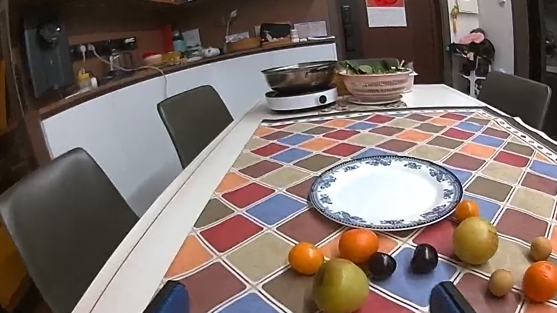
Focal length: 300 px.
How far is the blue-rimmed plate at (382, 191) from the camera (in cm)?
44.5
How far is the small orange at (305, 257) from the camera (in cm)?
30.9
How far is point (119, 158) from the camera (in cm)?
103.0
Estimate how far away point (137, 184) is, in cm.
113.4
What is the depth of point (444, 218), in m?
0.369
